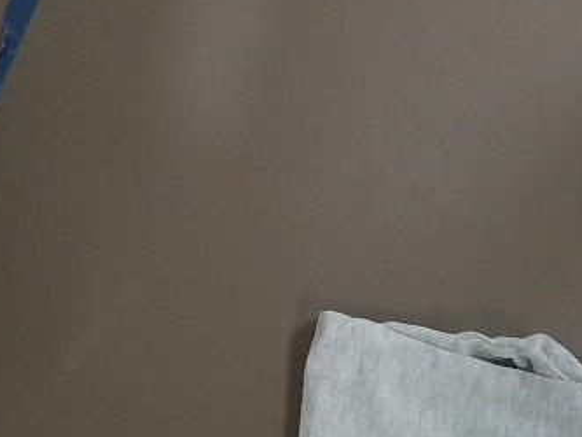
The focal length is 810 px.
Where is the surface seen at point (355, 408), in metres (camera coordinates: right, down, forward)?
(0.027, 0.078, 0.328)

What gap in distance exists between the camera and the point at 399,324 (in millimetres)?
353

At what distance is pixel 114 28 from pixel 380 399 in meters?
0.19

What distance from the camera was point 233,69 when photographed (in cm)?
37.2

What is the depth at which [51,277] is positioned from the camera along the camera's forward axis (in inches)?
12.17

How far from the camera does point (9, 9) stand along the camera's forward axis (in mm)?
342

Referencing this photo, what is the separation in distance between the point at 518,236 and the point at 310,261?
0.375ft

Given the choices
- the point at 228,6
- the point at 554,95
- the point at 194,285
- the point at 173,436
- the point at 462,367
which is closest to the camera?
the point at 173,436

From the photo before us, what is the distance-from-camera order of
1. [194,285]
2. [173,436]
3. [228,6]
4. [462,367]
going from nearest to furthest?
[173,436] < [194,285] < [462,367] < [228,6]

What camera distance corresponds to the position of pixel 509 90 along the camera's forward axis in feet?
1.42

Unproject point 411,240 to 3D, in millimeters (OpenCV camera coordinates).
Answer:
(56, 10, 376)

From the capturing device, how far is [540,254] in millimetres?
402

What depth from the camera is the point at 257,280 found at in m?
0.34

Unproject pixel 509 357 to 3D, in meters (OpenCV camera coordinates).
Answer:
(0.100, 0.064, 0.366)

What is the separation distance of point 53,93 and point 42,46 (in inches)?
0.83

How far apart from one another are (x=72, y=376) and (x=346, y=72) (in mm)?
193

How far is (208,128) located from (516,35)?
0.19m

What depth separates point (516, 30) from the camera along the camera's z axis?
44.8 cm

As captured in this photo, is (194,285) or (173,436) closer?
(173,436)

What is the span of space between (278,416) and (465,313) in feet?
0.35

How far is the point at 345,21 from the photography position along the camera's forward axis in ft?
1.33

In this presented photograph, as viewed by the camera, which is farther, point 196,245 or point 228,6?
point 228,6

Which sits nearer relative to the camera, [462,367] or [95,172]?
[95,172]
